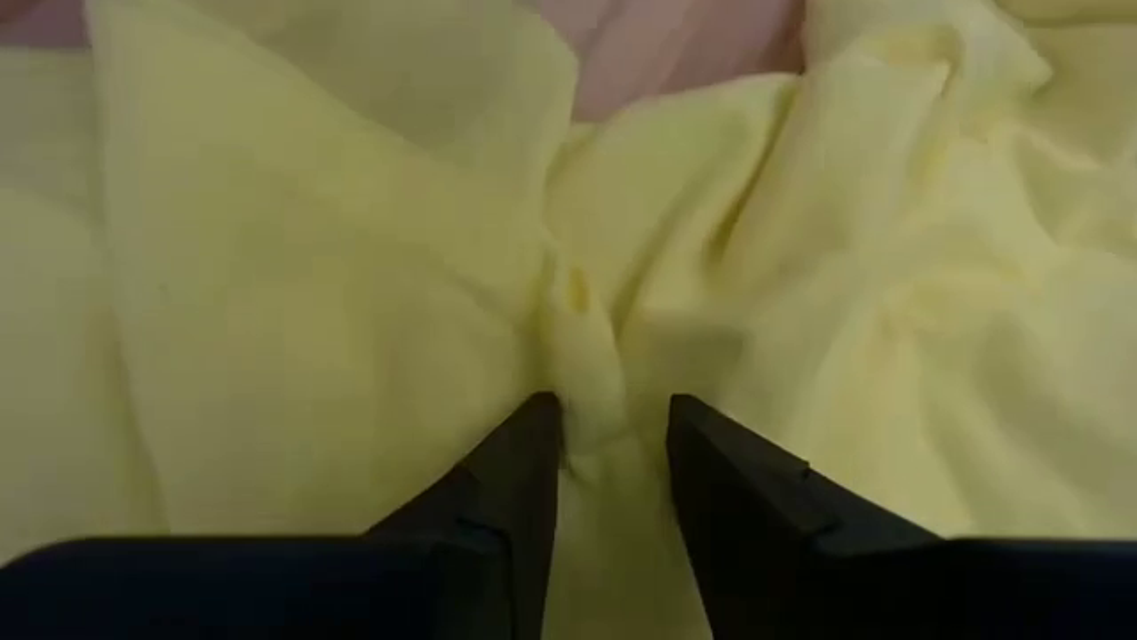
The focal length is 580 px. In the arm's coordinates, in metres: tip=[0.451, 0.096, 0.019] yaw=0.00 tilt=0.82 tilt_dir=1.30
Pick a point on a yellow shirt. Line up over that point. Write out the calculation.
Yellow shirt: pixel (599, 434)
Going straight down, the gripper lands at: (625, 426)
Offset right in the image ≈ -0.006 m
Offset up in the image ≈ -0.002 m
Image right, in the arm's axes = (cos(yaw), sin(yaw)) = (cos(0.00), sin(0.00)) = (1.000, 0.000)
Image up, in the arm's axes = (-sin(yaw), cos(yaw)) = (0.000, 1.000)
Move = offset right · image right + offset up · image up = -0.006 · (1.000, 0.000) + (-0.002) · (0.000, 1.000) = (-0.006, -0.002) m
Goal = tip + move = (0.451, 0.096) + (-0.006, -0.002) = (0.445, 0.094) m
Distance to move = √((-0.006)² + (-0.002)²) = 0.006 m
Already lined up (within 0.02 m)? 0.006 < 0.02, so yes
